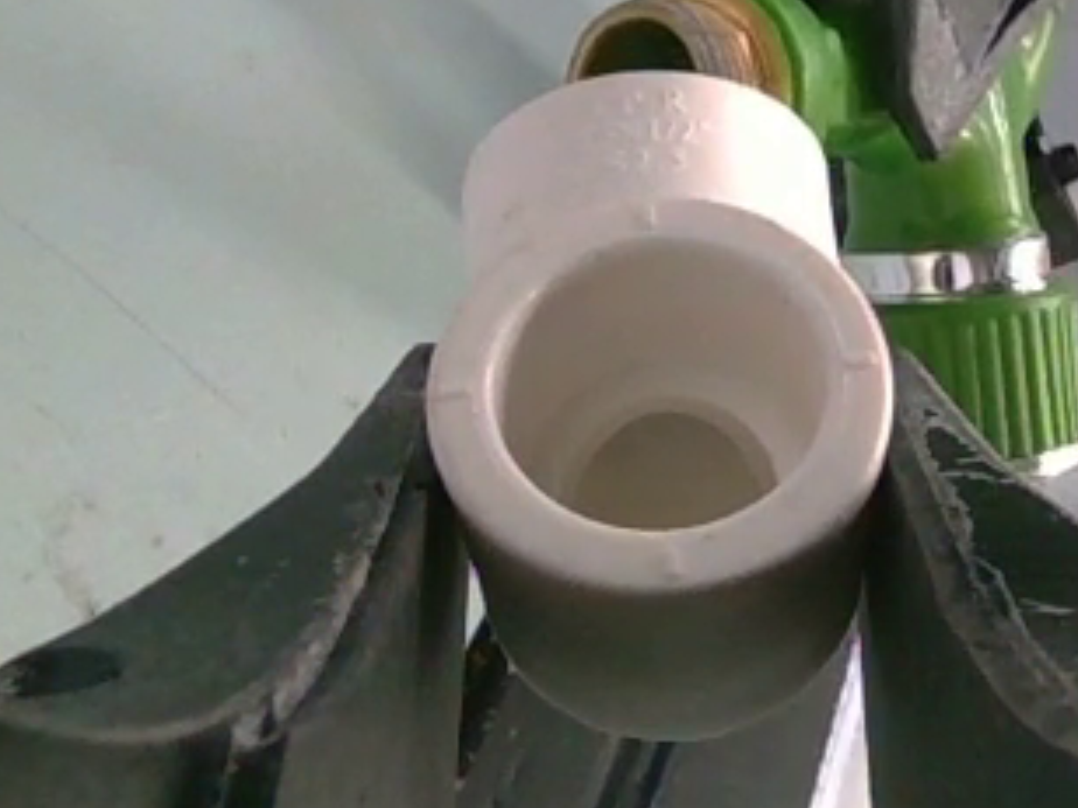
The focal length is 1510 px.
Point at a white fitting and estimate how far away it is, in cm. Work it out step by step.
Location: (659, 369)
Edges: (600, 727), (717, 83)
Size in the image = sqrt((717 - 600)^2 + (727 - 83)^2) = 655 px
True size ≈ 5.8 cm
Depth = focal length * true size / size in the image = 1510 * 5.8 / 655 = 13.4 cm
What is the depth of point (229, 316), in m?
0.459
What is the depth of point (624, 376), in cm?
12.8
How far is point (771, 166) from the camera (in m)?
0.139
